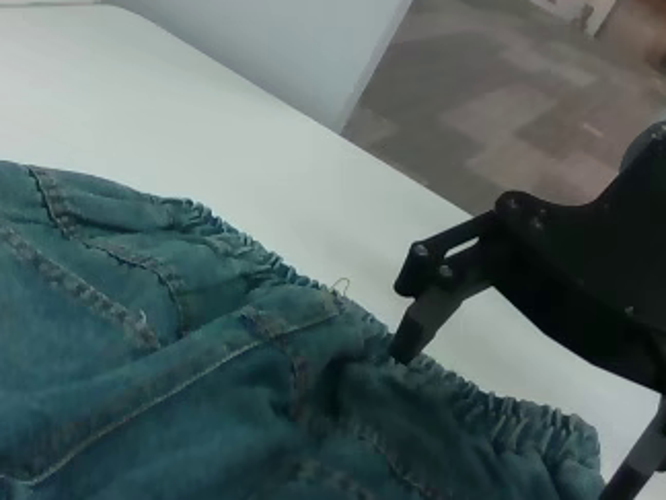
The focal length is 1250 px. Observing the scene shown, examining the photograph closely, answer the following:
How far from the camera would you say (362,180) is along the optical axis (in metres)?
0.839

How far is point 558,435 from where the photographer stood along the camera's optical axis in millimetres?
523

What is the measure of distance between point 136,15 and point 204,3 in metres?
0.052

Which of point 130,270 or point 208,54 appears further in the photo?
point 208,54

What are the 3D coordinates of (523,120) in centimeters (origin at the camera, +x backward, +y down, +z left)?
(-411.4, -41.6, -60.5)

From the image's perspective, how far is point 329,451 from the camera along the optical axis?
47.7cm

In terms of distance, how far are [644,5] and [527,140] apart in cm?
189.6

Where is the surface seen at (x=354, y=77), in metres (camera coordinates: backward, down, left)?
(-0.914, -0.125, -0.015)

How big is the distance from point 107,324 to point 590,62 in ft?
17.023

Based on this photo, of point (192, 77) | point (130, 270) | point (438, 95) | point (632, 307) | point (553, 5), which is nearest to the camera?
point (632, 307)

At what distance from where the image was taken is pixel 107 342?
1.534 ft

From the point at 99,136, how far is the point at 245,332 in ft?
0.717

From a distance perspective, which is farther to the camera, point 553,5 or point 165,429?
point 553,5

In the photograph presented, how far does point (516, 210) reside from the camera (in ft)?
1.423

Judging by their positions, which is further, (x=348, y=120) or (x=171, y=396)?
(x=348, y=120)

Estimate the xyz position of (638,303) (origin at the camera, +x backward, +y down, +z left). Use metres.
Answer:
(-0.414, 0.017, -0.097)

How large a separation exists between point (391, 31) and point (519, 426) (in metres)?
0.451

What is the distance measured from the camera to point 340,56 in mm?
912

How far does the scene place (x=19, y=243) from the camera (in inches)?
19.89

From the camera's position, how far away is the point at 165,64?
0.854 m

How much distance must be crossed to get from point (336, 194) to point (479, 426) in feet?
0.969

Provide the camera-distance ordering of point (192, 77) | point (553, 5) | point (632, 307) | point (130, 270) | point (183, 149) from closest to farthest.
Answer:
point (632, 307), point (130, 270), point (183, 149), point (192, 77), point (553, 5)

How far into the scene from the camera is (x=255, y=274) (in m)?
0.567
